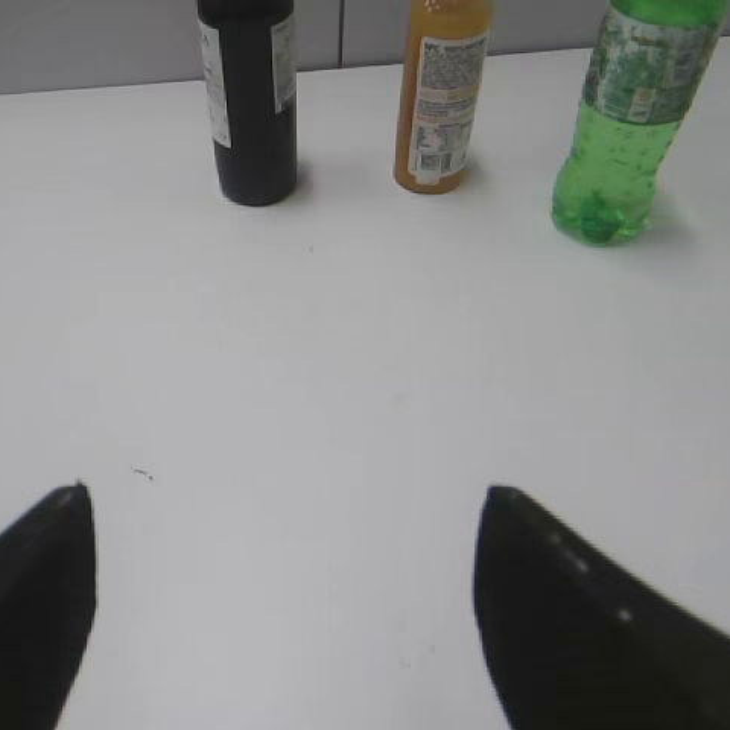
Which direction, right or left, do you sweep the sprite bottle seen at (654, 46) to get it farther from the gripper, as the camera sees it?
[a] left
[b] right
[b]
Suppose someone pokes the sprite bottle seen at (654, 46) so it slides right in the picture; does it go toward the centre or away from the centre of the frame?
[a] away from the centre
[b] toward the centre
[a]
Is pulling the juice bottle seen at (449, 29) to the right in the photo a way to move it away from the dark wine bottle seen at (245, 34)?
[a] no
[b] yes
[b]
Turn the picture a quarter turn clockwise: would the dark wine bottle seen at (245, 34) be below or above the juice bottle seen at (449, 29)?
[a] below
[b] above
[b]
